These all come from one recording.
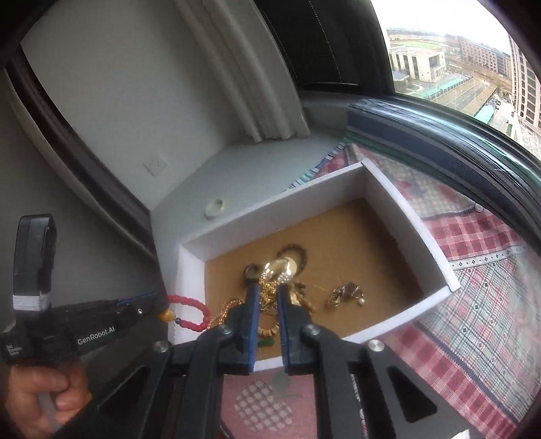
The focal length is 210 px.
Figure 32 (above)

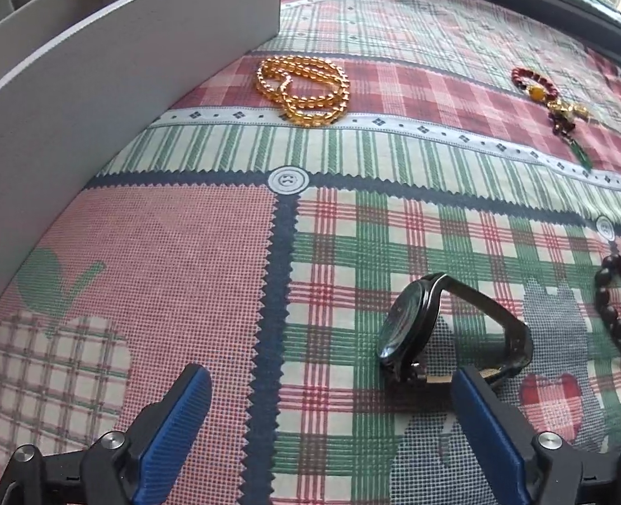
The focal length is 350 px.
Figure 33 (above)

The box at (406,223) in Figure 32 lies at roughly 28.3 centimeters from the camera.
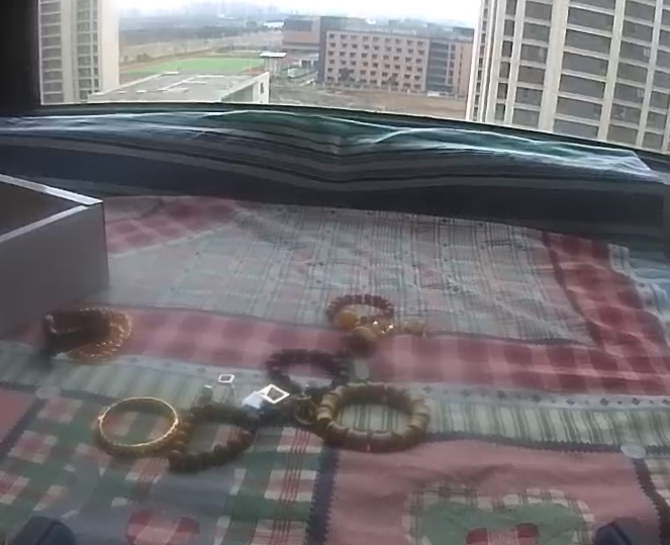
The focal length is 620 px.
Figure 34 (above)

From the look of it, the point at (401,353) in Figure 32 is 24.2 centimeters from the camera.
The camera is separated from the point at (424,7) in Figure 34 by 98.1 centimeters.
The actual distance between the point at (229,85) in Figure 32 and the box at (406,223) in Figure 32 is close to 73.5 centimeters.
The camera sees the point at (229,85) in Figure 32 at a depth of 62.4 centimeters.
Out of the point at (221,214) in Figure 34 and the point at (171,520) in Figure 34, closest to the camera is the point at (171,520) in Figure 34.
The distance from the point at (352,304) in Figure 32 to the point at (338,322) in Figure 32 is 4.1 centimeters.
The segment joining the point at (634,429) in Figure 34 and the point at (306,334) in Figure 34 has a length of 31.7 centimeters.
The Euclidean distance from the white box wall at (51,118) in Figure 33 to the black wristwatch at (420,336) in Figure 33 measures 21.9 centimeters.
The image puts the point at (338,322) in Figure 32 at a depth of 31.9 centimeters.
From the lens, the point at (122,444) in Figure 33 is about 6.6 centimeters away.
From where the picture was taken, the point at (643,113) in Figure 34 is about 99.6 centimeters away.
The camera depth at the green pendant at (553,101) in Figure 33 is 28.2 centimeters.
